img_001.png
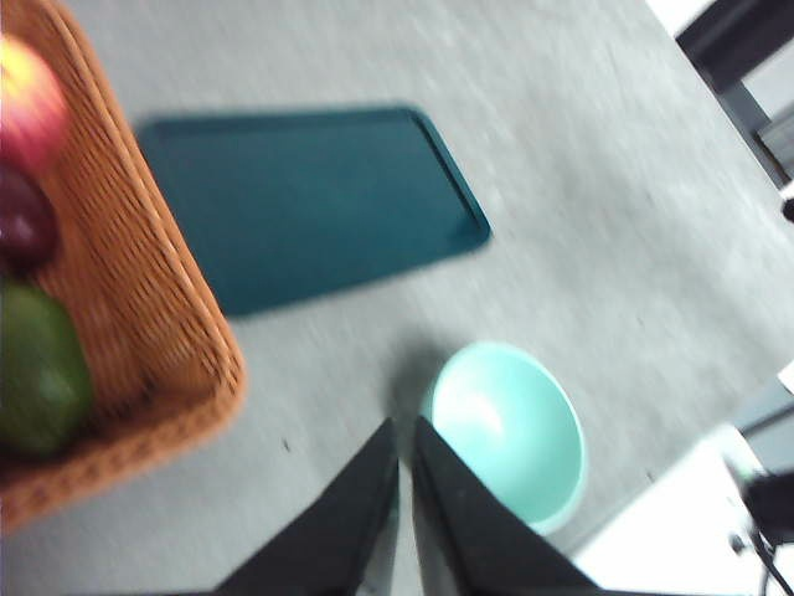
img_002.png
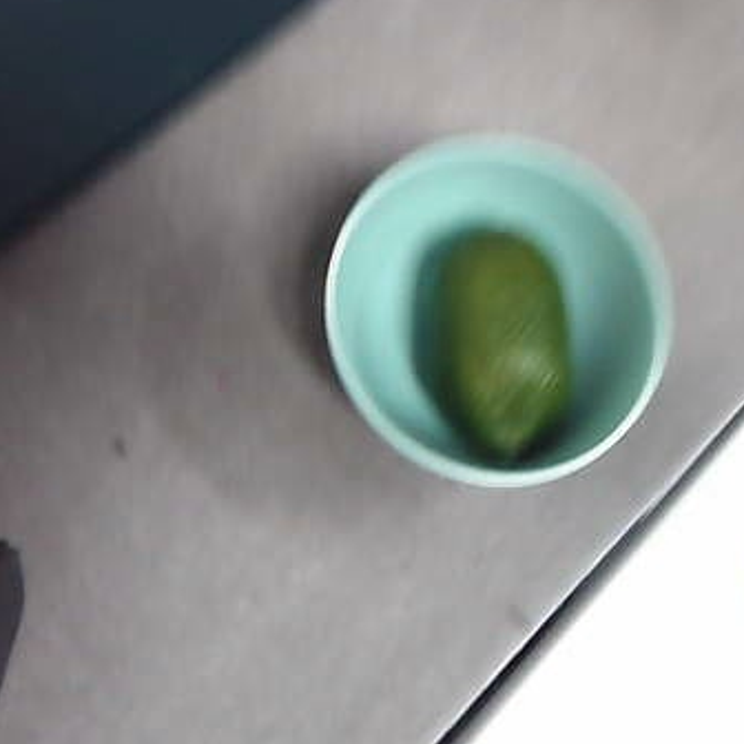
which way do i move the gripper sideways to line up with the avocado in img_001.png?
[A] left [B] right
[A]
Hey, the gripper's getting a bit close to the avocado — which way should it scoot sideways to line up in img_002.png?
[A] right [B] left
[A]
